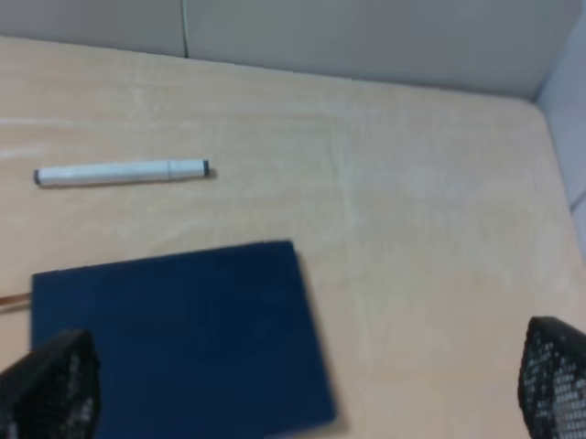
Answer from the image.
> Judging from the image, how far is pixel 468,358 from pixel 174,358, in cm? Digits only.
24
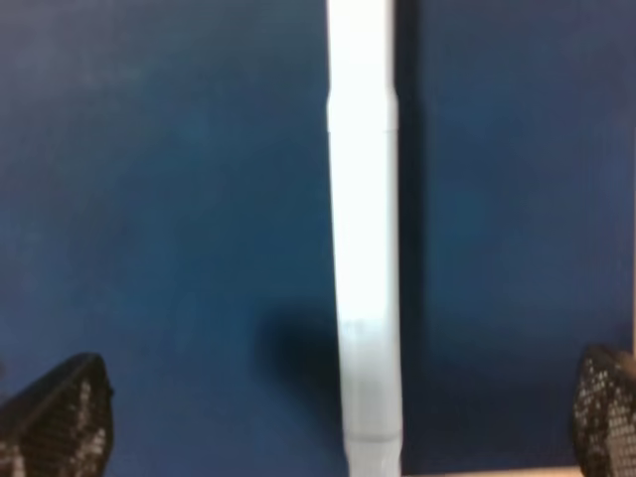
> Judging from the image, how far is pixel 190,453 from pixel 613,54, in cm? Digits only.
16
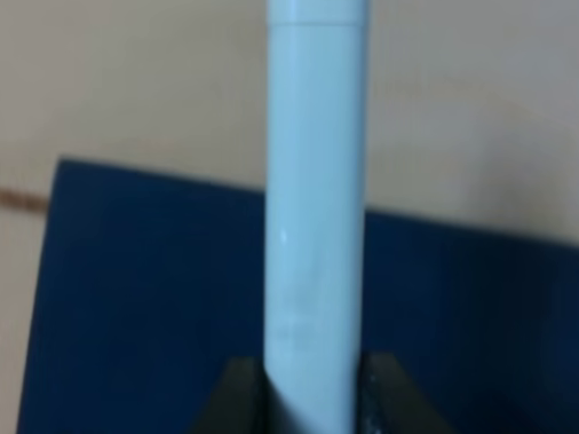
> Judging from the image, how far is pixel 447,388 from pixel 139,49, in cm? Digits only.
17
